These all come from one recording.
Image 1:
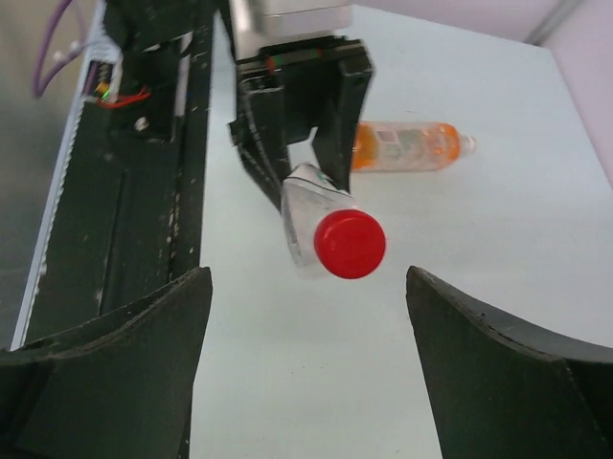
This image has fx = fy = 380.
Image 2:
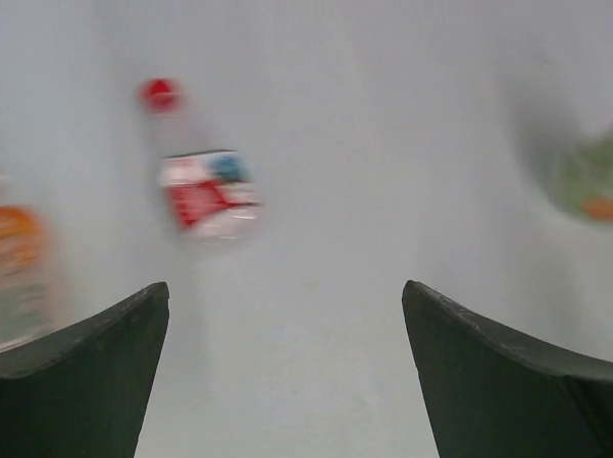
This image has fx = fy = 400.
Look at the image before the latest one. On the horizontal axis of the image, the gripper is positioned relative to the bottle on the left.
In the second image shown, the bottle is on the left.
